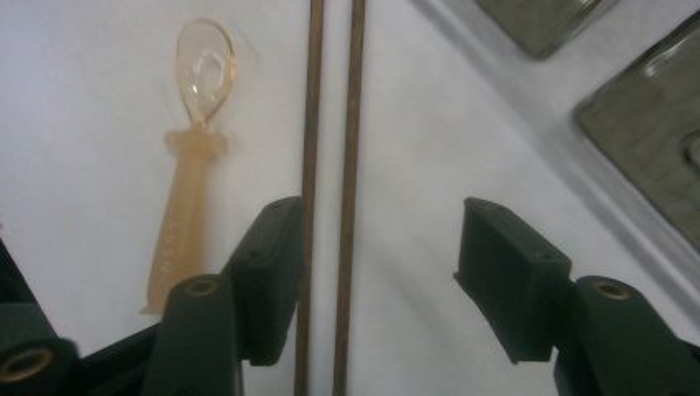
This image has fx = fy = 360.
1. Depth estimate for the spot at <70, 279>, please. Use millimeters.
156
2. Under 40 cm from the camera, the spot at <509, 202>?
yes
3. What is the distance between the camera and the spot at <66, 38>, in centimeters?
17.9
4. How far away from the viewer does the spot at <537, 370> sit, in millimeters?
150
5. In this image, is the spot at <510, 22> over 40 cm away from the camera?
no
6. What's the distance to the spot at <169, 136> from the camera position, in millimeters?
164
